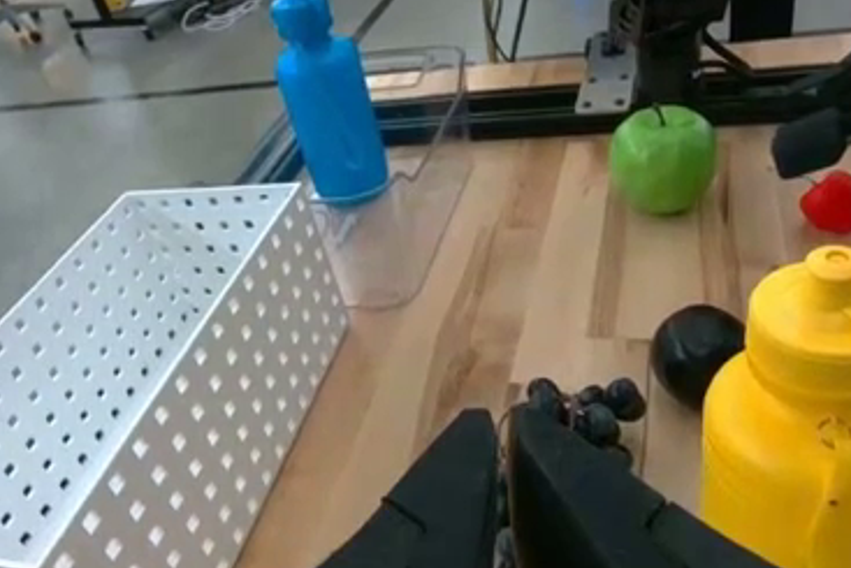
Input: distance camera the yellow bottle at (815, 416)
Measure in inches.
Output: approx. 9.4 in
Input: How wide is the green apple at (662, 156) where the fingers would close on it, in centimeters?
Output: approx. 7.5 cm
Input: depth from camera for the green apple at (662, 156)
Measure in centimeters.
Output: approx. 54.9 cm
